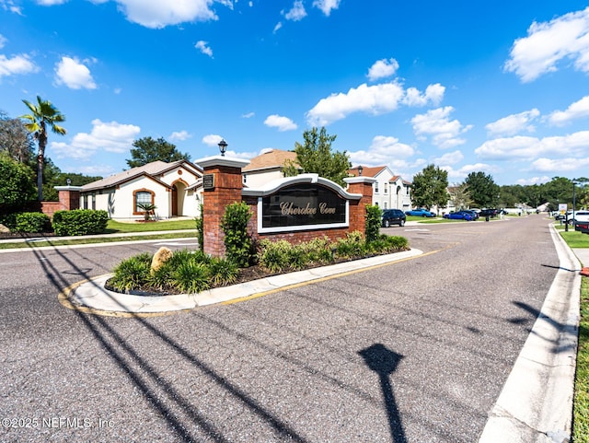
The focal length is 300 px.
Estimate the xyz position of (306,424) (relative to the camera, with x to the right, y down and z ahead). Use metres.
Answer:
(0.11, 1.76, 2.60)

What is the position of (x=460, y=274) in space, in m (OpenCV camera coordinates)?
(4.68, 1.50, 8.45)

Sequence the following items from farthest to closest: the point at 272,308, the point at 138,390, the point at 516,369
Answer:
the point at 272,308, the point at 516,369, the point at 138,390

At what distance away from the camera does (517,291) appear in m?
6.95

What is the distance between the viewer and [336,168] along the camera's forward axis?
21.6 metres

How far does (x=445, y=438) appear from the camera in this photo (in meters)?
2.47

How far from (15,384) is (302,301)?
13.4ft

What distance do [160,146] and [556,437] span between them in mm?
73905

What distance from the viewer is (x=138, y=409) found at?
108 inches

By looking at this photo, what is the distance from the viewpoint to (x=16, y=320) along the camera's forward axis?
4754 millimetres

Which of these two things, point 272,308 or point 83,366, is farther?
point 272,308

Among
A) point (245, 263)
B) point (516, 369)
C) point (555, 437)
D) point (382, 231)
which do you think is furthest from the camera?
point (382, 231)

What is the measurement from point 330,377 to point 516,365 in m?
2.35

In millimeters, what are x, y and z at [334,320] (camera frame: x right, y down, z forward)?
(657, 1630, 4914)

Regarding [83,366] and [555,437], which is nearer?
[555,437]

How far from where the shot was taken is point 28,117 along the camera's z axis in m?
22.9

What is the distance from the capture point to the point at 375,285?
23.1 ft

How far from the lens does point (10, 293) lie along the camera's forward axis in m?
6.11

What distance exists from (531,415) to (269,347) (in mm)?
2803

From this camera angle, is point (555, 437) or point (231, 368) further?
point (231, 368)

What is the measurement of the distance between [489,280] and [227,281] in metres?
6.72

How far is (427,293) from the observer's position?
21.5 feet

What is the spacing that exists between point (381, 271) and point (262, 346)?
556cm
